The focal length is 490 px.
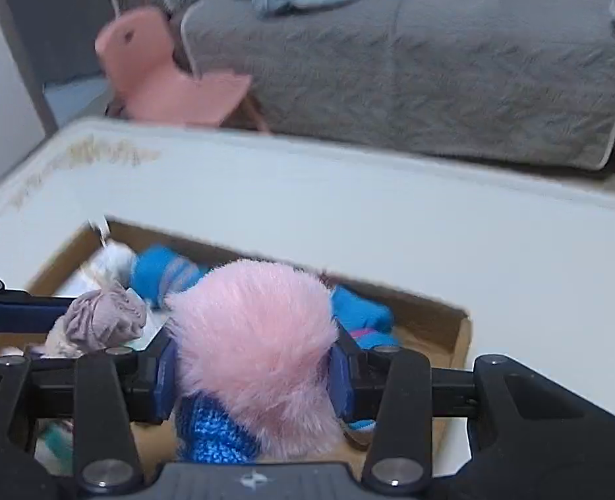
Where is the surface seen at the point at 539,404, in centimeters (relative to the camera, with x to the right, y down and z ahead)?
(4.2, 2.8, 7.7)

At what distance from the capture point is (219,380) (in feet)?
0.380

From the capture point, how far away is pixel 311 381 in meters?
0.117

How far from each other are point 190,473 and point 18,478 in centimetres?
2.3

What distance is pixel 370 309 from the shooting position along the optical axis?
11.05 inches

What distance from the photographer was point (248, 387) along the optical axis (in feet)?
0.376

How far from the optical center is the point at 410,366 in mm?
93

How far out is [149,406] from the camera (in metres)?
0.092

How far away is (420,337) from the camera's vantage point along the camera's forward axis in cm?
30.3

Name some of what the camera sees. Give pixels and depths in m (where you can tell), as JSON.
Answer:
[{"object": "white round table", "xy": [520, 242]}, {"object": "grey sofa", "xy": [421, 44]}, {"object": "tray", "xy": [454, 328], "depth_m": 0.285}]

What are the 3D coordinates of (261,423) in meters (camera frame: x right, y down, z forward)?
(-0.011, 0.043, 0.115)

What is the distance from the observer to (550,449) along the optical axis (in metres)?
0.057
